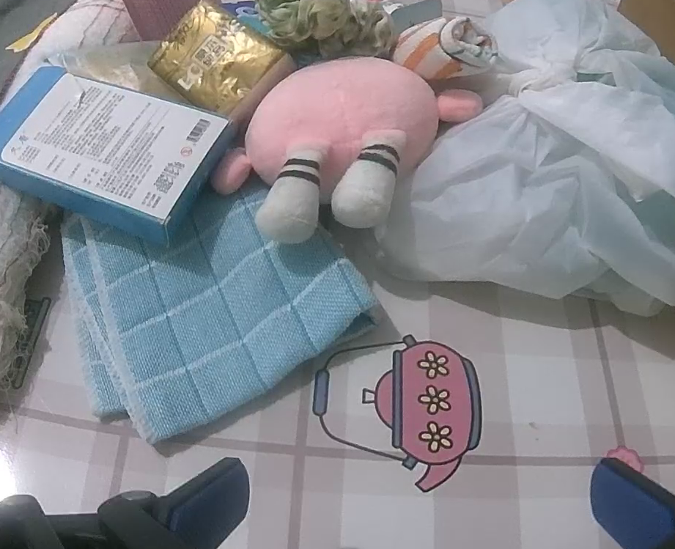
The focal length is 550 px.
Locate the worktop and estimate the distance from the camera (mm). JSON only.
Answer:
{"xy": [525, 365], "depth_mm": 253}

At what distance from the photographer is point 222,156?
10.85 inches

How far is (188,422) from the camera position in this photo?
22.0cm

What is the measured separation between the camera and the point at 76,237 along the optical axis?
0.272 metres

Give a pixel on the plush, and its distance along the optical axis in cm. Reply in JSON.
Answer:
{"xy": [342, 123], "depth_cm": 25.3}

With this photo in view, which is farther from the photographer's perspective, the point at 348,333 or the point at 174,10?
the point at 174,10

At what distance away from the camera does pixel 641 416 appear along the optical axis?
0.235 meters

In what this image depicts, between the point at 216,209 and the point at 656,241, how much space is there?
0.704ft

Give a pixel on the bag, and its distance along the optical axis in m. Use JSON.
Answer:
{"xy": [569, 174], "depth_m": 0.236}

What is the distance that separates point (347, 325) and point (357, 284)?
0.064 ft

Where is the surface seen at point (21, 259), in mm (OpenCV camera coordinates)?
(-160, -12, 244)

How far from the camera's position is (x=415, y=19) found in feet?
1.228

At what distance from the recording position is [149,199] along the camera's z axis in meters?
0.242

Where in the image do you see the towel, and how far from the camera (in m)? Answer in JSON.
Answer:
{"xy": [218, 314], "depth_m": 0.250}

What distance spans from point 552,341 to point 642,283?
55mm

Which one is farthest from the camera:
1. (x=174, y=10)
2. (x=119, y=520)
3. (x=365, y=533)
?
(x=174, y=10)

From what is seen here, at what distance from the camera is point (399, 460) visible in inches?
8.70

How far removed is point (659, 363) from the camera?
255 mm

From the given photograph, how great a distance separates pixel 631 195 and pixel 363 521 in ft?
0.607

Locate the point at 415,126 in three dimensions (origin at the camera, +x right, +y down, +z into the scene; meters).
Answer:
(0.036, -0.072, 0.258)

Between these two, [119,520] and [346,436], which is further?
[346,436]
